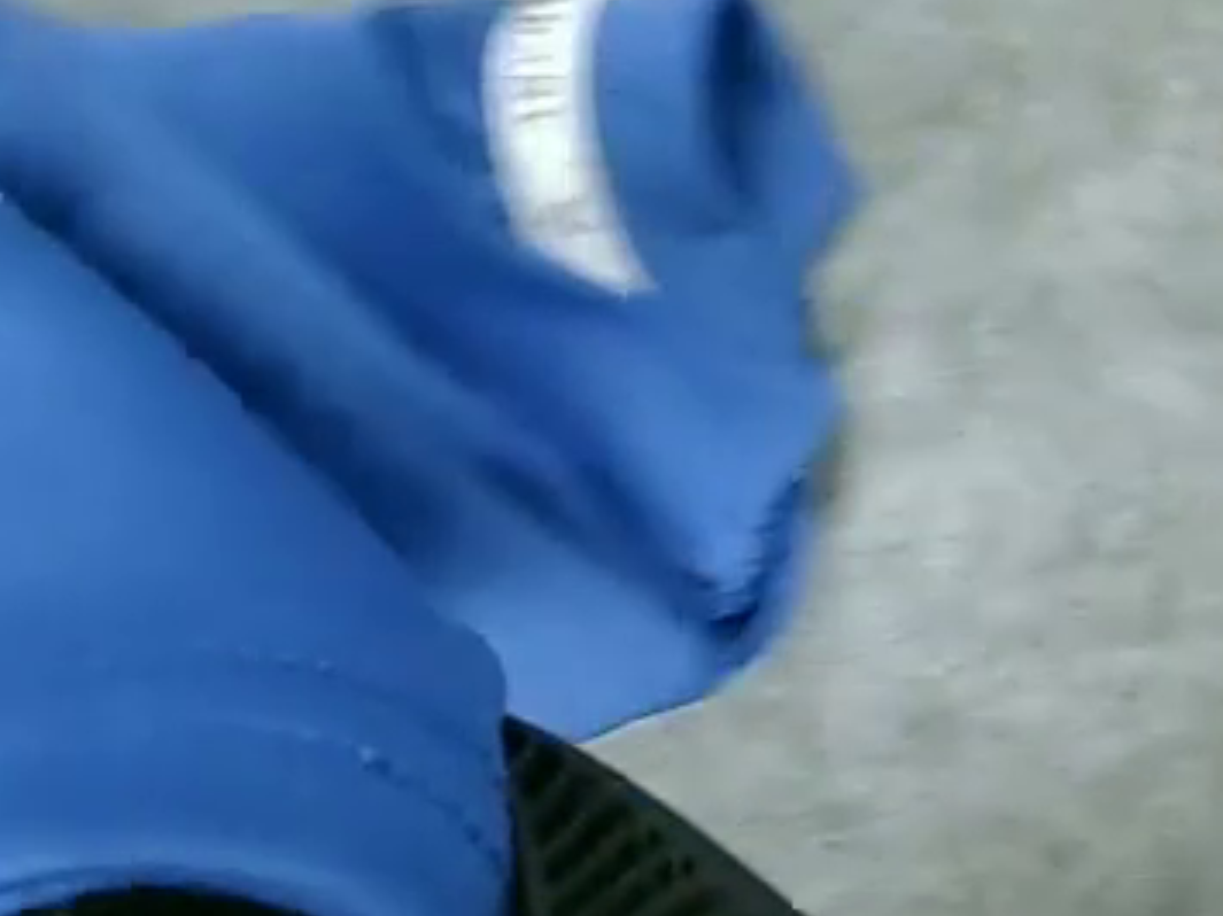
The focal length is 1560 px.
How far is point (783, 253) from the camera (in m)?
0.196
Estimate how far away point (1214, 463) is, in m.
0.216
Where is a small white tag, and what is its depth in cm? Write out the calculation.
Pixel: (542, 139)
Edges: (539, 1), (578, 274)
Size in pixels = √((578 - 539)² + (274 - 1)²) = 276 px
Physical size ≈ 3.2 cm
Distance = focal length · physical size / size in pixels = 1560 · 3.2 / 276 = 18.1 cm
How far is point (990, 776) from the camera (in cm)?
22.8
